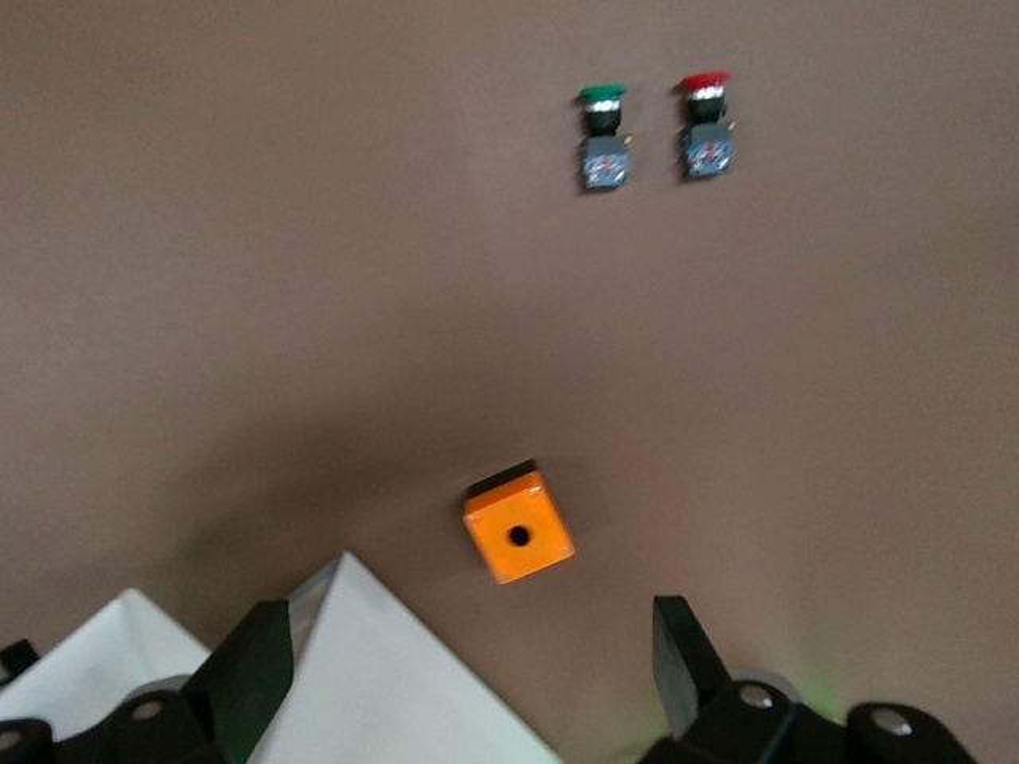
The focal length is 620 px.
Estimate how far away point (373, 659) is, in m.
0.527
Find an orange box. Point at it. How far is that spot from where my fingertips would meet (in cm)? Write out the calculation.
Where the fingertips would meet: at (472, 608), depth ~ 16.4 cm
Orange box: at (511, 516), depth ~ 54.7 cm
Forward = object depth - fingertip depth = 54.7 - 16.4 = 38.3 cm
Right of the fingertips ~ 0.9 cm
Down from the fingertips ~ 5.7 cm
Straight-line distance = sqrt(forward**2 + right**2 + down**2) = sqrt(38.3**2 + 0.9**2 + 5.7**2) = 38.7 cm
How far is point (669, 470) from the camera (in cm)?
60.6
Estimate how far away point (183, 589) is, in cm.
63.2
